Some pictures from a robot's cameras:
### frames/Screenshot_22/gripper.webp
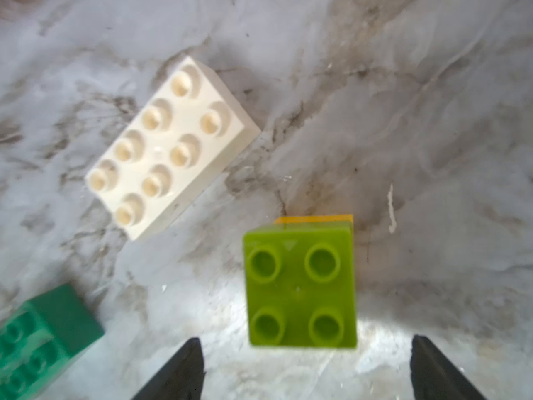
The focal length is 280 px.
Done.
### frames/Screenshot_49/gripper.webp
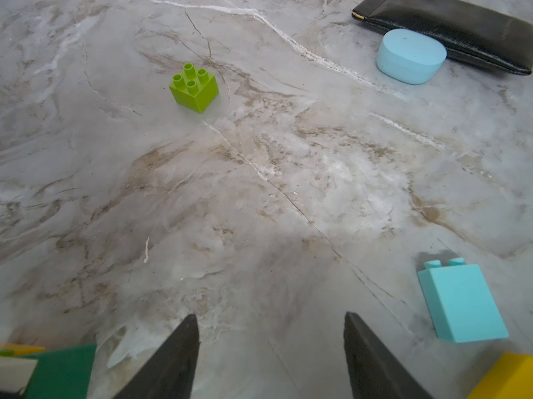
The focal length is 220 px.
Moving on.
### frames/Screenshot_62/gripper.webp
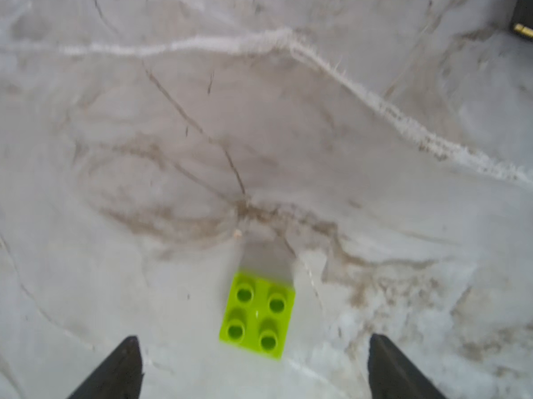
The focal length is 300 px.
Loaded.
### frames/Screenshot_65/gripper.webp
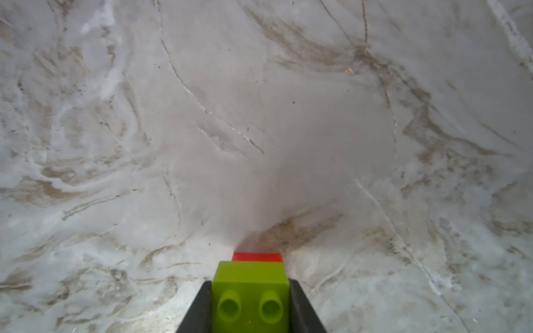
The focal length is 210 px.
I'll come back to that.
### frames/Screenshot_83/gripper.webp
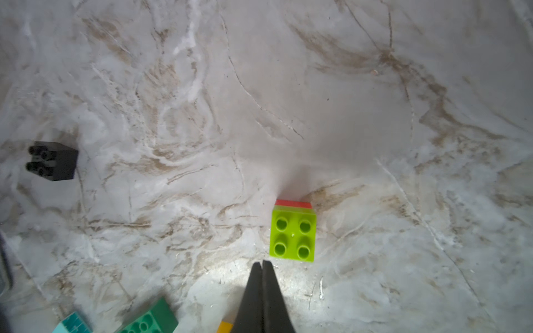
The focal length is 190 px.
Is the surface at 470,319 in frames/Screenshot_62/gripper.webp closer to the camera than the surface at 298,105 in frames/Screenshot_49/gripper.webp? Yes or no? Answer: Yes.
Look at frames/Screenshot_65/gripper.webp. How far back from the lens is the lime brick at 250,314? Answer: 7.9 centimetres.
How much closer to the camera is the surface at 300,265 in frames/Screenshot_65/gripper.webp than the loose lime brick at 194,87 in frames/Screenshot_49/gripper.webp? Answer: 6.2 centimetres.
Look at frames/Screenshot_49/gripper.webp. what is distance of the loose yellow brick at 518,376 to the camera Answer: 11.6 centimetres.
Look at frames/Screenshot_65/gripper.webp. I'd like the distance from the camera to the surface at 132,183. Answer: 13.8 centimetres.
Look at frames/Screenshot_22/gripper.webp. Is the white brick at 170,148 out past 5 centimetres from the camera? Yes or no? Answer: Yes.
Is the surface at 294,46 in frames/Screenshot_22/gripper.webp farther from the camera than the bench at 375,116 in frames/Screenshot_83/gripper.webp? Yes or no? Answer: No.
